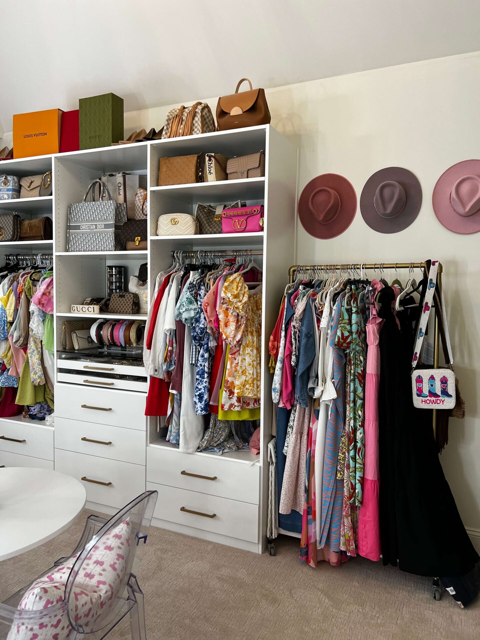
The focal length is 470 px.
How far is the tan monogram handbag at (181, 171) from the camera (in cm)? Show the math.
Edge pixels: (159, 171), (203, 167)
Actual size ≈ 25.6 cm
Size in pixels = √((203 − 159)² + (171 − 167)²) = 44 px
Depth = focal length × actual size / size in pixels = 470 × 25.6 / 44 = 273.5 cm
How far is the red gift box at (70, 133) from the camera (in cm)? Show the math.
Edge pixels: (69, 110), (69, 151)
Actual size ≈ 27.2 cm
Size in pixels = 151 − 110 = 41 px
Depth = focal length × actual size / size in pixels = 470 × 27.2 / 41 = 311.8 cm
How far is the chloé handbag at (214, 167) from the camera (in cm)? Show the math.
Edge pixels: (215, 153), (215, 181)
Actual size ≈ 15.7 cm
Size in pixels = 181 − 153 = 28 px
Depth = focal length × actual size / size in pixels = 470 × 15.7 / 28 = 263.5 cm
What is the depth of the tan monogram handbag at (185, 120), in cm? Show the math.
Edge pixels: (161, 134), (215, 126)
Actual size ≈ 31.6 cm
Size in pixels = √((215 − 161)² + (134 − 126)²) = 55 px
Depth = focal length × actual size / size in pixels = 470 × 31.6 / 55 = 270.0 cm
